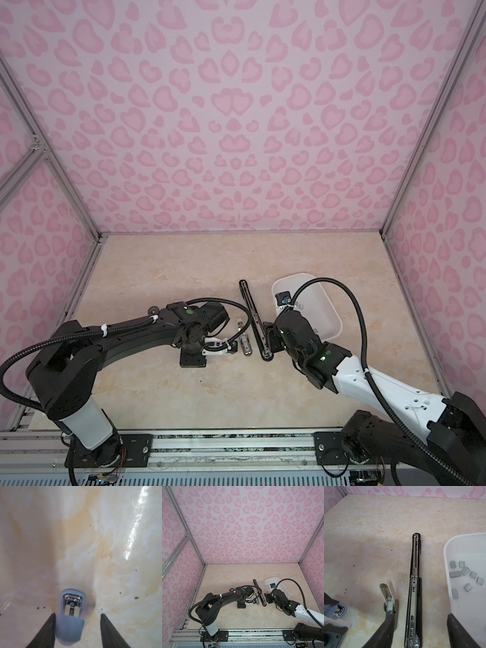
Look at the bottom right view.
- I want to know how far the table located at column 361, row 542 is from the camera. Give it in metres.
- 0.381m
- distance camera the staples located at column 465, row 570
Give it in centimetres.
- 21.5cm
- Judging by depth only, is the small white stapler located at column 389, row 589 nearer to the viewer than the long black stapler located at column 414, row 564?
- yes
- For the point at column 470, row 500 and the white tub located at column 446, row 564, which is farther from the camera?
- the point at column 470, row 500
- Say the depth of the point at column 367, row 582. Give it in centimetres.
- 28.8cm
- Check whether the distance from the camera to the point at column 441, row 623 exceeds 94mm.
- yes
